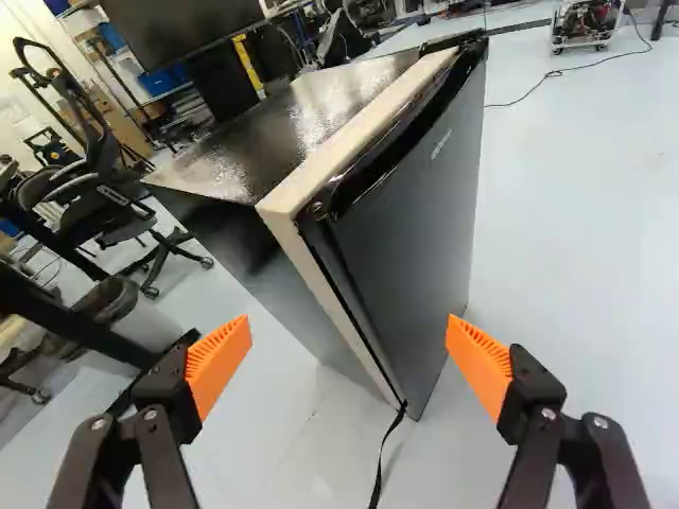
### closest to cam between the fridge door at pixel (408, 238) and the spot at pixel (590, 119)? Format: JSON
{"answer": "fridge door at pixel (408, 238)"}

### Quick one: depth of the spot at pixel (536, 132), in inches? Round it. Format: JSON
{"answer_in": 62}

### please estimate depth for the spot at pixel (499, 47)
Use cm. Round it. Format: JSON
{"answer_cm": 280}

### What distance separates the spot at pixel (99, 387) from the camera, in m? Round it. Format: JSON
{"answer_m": 1.18}

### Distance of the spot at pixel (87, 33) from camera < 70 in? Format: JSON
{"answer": false}

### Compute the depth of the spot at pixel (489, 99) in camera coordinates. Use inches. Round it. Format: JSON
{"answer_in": 79}

